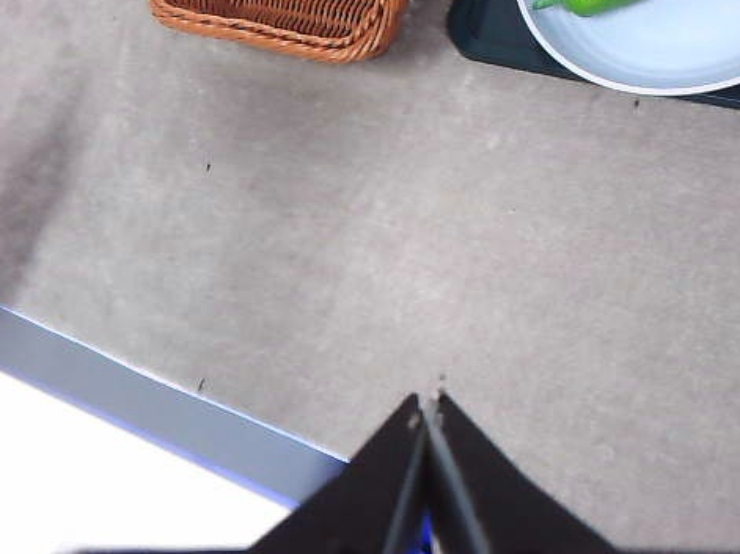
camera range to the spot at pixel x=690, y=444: 0.349 meters
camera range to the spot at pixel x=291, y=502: 0.447 meters
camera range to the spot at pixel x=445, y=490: 0.104 meters
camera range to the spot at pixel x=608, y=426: 0.368 meters
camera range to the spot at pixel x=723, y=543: 0.334 meters
